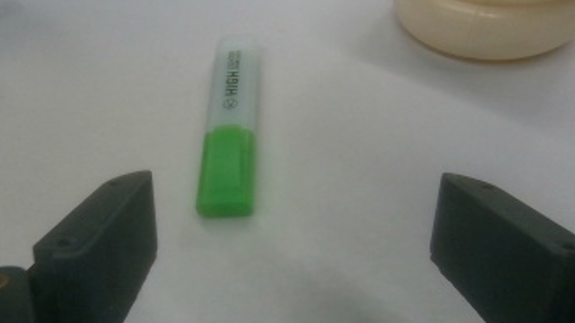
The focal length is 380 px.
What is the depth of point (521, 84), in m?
0.195
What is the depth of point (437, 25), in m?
0.201
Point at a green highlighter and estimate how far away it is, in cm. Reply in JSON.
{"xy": [228, 158], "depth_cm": 17.2}
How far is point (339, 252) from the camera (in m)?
0.151
